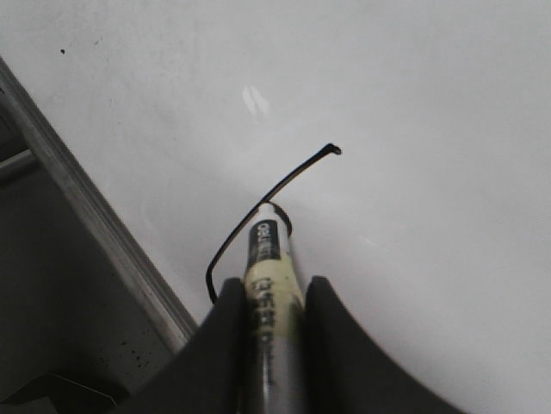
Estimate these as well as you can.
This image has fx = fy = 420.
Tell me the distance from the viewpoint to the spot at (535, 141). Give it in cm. 14.4 centimeters
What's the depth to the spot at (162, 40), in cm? 21.1 centimeters
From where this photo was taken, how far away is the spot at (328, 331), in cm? 8.6 centimeters
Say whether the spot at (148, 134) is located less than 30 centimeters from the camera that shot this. yes
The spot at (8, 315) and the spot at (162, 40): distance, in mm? 1029 millimeters
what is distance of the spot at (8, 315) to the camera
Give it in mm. 990 millimeters
